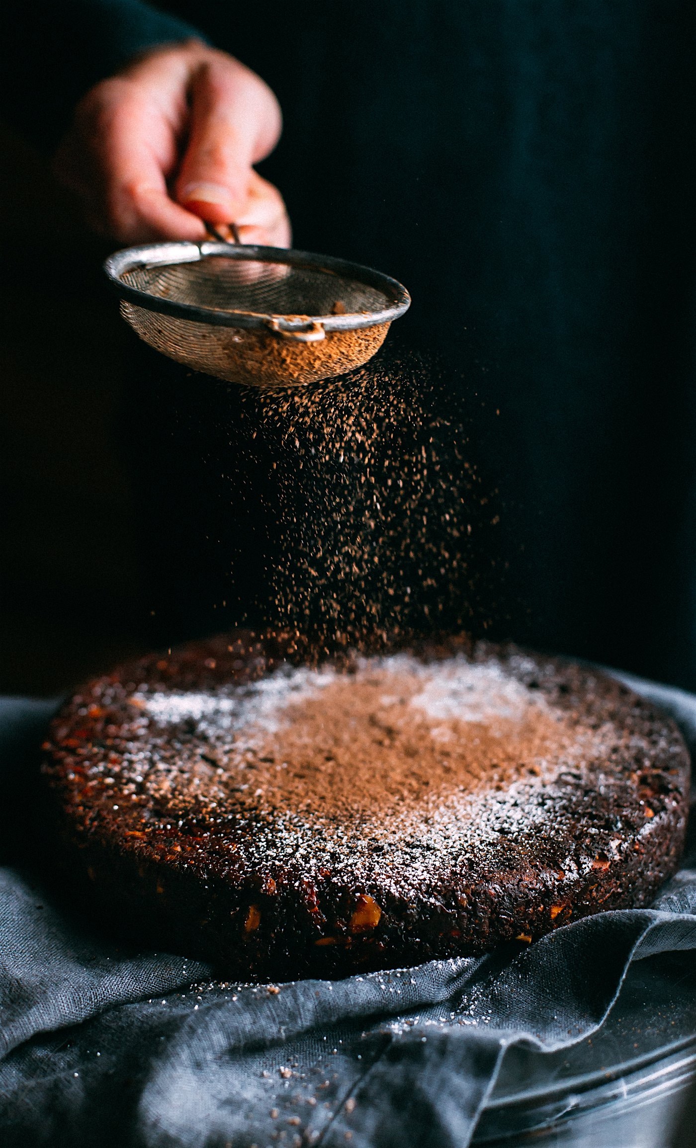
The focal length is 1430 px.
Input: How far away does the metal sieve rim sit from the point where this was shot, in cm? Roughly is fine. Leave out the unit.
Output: 41
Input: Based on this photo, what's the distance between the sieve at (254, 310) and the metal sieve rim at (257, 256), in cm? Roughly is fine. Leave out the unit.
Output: 2
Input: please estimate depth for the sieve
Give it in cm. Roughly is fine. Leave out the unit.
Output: 43
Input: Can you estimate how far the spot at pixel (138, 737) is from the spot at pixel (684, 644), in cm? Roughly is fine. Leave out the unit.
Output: 21
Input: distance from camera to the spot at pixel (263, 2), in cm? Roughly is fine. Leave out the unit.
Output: 49
